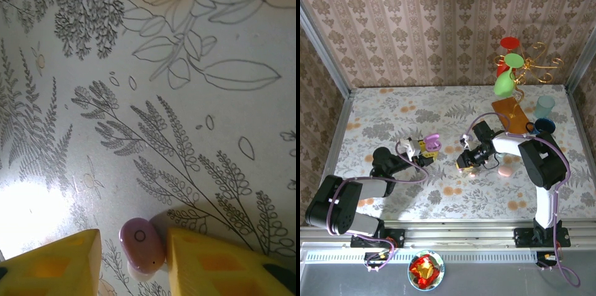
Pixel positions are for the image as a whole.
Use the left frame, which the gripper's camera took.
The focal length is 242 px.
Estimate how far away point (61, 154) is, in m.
0.140
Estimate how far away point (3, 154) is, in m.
0.211
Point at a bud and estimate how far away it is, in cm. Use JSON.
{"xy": [141, 246], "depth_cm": 9.4}
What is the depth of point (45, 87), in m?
0.139
